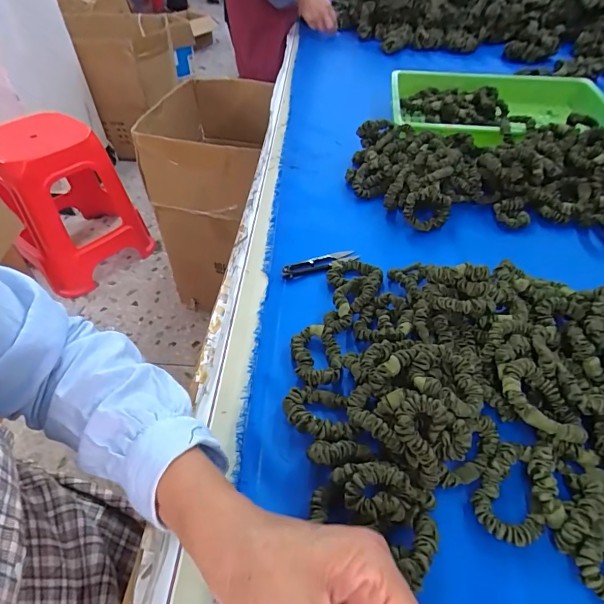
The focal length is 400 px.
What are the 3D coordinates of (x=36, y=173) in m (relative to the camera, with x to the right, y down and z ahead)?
(-0.786, -0.382, 1.191)

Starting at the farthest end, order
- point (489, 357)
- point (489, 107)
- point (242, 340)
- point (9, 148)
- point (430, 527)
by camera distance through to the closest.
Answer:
point (9, 148)
point (489, 107)
point (242, 340)
point (489, 357)
point (430, 527)

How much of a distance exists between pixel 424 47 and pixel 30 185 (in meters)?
1.210

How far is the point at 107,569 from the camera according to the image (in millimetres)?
334

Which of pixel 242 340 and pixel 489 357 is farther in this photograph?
pixel 242 340

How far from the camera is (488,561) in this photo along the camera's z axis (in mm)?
303

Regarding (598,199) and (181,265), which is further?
(181,265)

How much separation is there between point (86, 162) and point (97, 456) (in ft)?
4.095

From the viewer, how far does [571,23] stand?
1.160 metres

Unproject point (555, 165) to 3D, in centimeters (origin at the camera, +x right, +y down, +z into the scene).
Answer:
(35.0, -18.7, 55.3)

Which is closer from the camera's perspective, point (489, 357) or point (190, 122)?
point (489, 357)

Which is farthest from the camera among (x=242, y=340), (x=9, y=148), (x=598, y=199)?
(x=9, y=148)

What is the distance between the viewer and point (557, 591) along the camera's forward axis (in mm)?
276

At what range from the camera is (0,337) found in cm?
26.2

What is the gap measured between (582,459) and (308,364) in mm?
237

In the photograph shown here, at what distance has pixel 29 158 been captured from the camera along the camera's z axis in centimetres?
118.4

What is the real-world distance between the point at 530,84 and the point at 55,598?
1.052m

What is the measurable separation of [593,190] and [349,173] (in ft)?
1.117

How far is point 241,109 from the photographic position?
1202 mm

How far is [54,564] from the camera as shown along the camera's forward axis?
32.1 centimetres

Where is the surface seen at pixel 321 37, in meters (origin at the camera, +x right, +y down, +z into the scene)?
(0.053, -0.736, 1.118)

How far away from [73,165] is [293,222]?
3.275 feet

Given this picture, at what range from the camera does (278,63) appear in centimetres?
112.3
